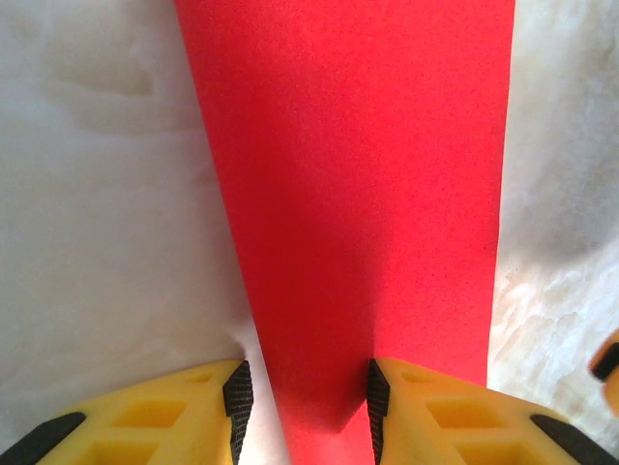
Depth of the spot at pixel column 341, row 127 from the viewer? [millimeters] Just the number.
83
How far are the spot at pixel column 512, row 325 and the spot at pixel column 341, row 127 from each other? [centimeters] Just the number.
12.4
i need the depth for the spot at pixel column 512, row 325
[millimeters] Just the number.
157
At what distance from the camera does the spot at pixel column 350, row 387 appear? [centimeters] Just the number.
10.7
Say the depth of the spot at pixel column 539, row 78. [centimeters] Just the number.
11.5
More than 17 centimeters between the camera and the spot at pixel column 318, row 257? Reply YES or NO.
NO.
